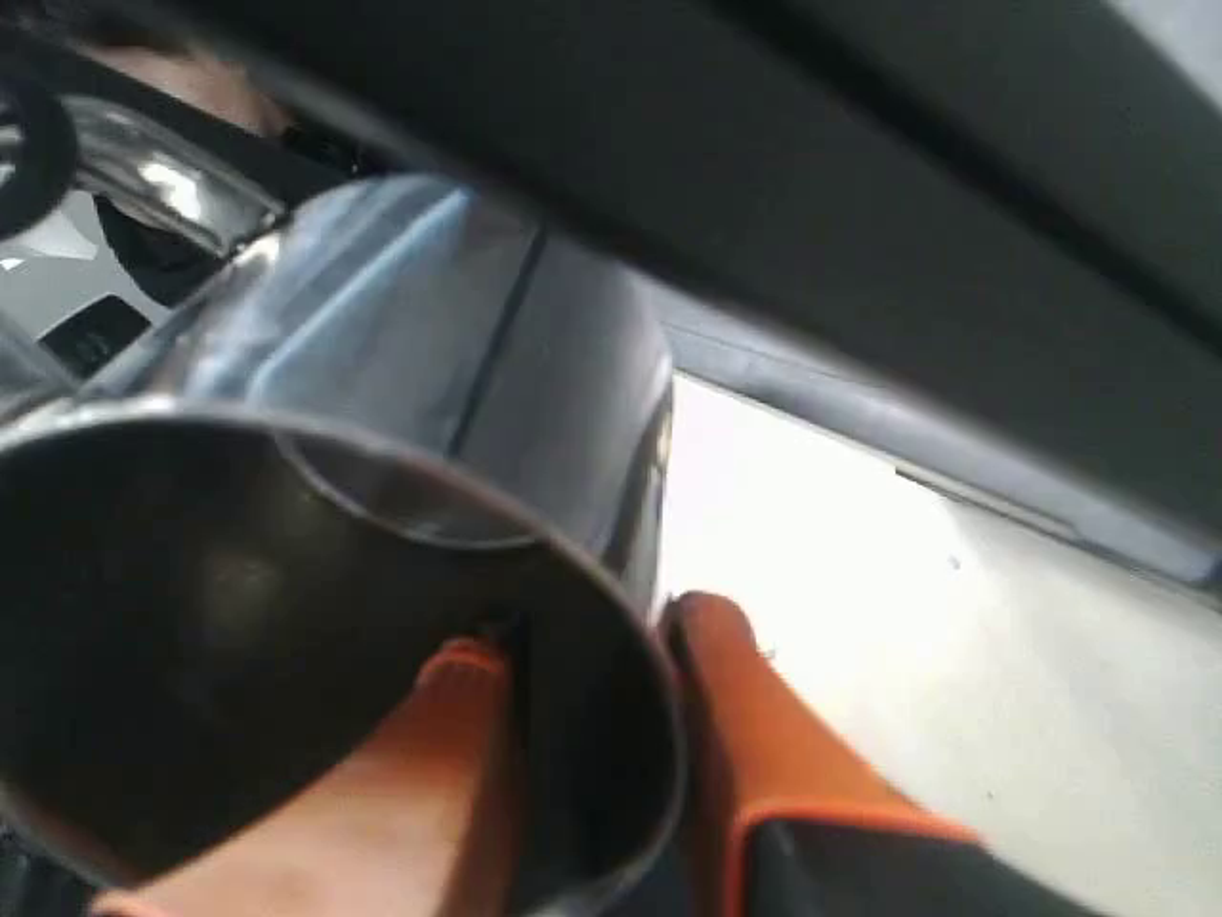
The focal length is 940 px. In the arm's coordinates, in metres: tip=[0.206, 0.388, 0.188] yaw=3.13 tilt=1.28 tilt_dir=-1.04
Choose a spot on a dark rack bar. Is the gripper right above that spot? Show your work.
Dark rack bar: pixel (862, 249)
Spot straight below the gripper: right of the image
Error right in the image ≈ 0.077 m (as if seen from straight overhead; perspective puts the point's pixel left of the landing spot)
Error up in the image ≈ -0.007 m
Image right, in the arm's axes = (cos(yaw), sin(yaw)) = (cos(3.13), sin(3.13)) = (-1.000, 0.012)
Image up, in the arm's axes = (-sin(yaw), cos(yaw)) = (-0.012, -1.000)
Move = error right × image right + error up × image up = 0.077 × (-1.000, 0.012) + (-0.007) × (-0.012, -1.000) = (-0.077, 0.008) m
Target = tip + move = (0.206, 0.388) + (-0.077, 0.008) = (0.129, 0.396) m
Distance to move = √((-0.077)² + 0.008²) = 0.077 m
Lined up (within 0.02 m)? 0.077 ≥ 0.02, so no
